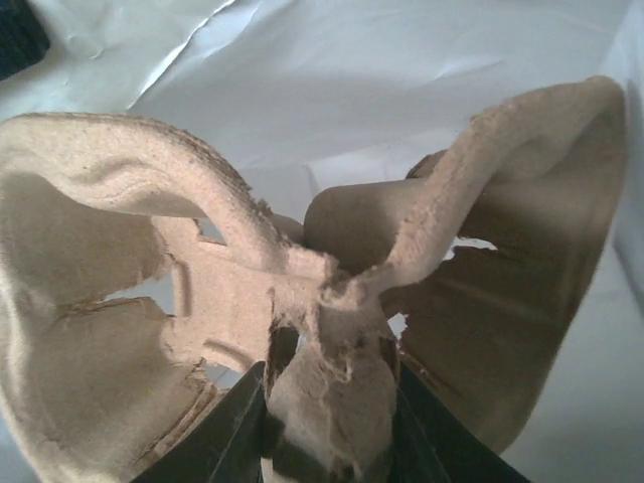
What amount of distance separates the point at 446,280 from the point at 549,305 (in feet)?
0.11

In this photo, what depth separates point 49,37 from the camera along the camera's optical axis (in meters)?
0.43

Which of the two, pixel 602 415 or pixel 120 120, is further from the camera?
pixel 602 415

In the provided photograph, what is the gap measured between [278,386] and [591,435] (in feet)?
0.94

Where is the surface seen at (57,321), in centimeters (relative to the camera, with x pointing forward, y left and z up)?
(12.3, 8.2, -2.5)

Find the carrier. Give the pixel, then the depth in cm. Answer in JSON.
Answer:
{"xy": [221, 292], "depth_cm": 12.5}

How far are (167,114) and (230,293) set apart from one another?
16.28 inches

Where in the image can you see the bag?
(352, 61)

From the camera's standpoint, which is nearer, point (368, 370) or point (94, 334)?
point (368, 370)

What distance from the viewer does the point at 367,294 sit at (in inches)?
2.97

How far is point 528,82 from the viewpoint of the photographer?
0.33 metres

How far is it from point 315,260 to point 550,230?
9.1cm

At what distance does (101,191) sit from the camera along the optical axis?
89 mm

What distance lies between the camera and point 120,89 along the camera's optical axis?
464 millimetres

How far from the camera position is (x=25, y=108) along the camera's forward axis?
46.0 centimetres

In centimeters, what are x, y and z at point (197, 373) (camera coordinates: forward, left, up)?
(13.7, 4.2, -4.6)

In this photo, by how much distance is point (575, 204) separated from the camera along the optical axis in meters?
0.12

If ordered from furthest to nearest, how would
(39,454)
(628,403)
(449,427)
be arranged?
(628,403) → (39,454) → (449,427)

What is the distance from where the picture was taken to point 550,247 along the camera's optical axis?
12.7 cm
